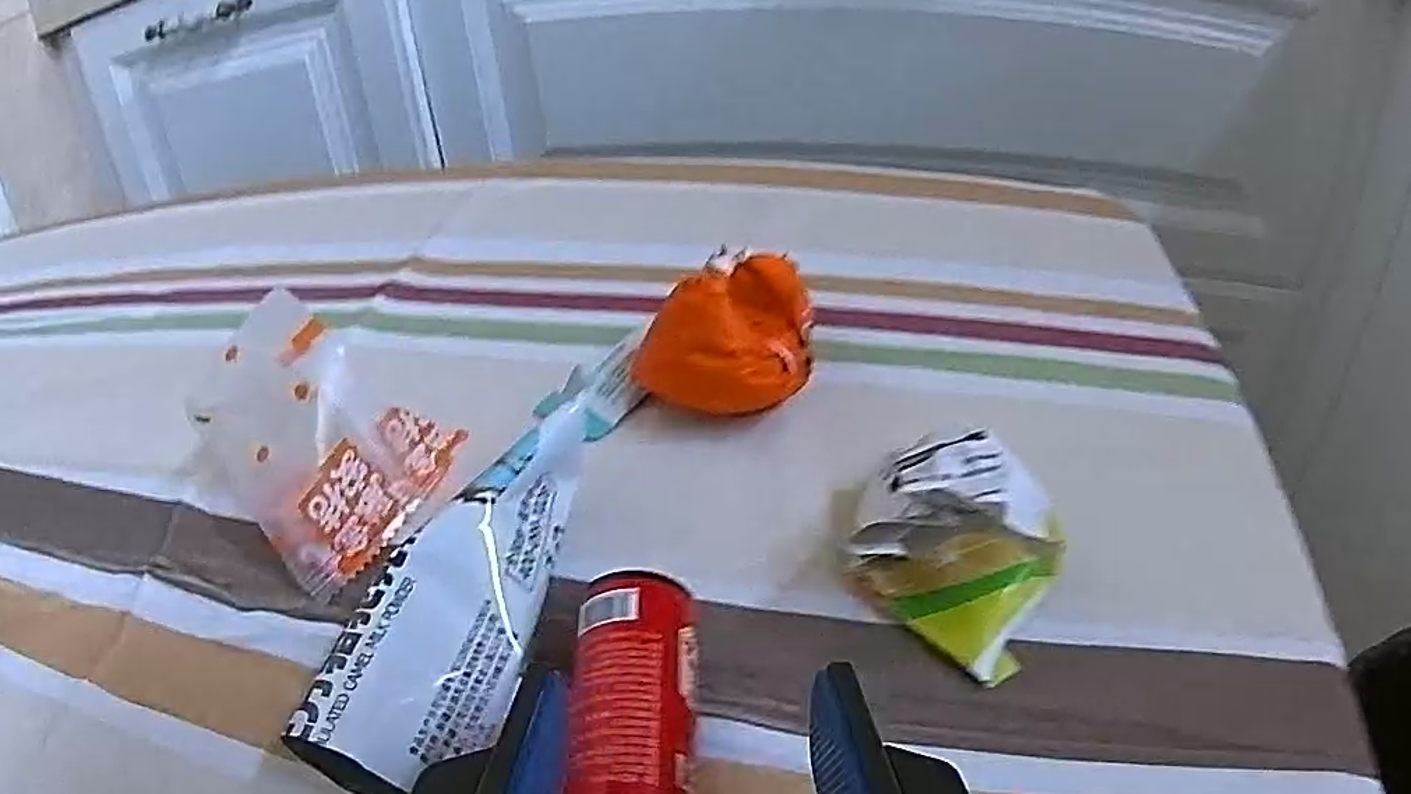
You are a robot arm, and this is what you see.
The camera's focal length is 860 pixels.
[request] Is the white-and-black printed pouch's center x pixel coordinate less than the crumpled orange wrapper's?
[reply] yes
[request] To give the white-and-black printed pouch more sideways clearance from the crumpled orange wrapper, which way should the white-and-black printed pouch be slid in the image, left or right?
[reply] left
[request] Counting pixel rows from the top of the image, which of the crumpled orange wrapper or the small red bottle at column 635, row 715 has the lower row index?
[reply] the crumpled orange wrapper
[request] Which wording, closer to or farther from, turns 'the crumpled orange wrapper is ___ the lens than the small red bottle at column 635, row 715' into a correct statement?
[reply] farther from
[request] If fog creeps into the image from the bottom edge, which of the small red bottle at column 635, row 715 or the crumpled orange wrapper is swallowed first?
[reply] the small red bottle
